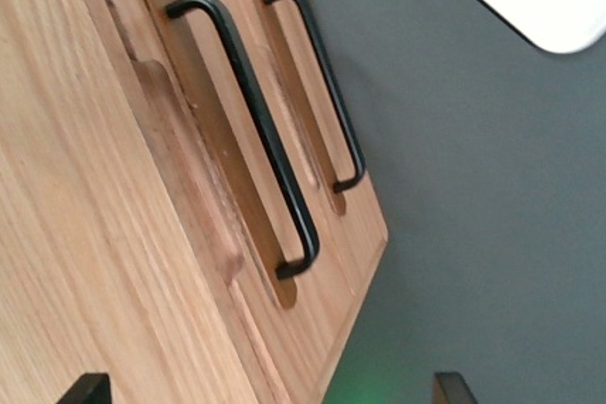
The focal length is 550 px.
Operator: Estimate how far the black handle near [220, 17] sits to the left or right of the gripper tips.
Robot: Left 0.033 m
Operator: In the camera on the hand, the black handle near [220, 17] is how much up or down from the gripper center line?
Robot: Up 0.128 m
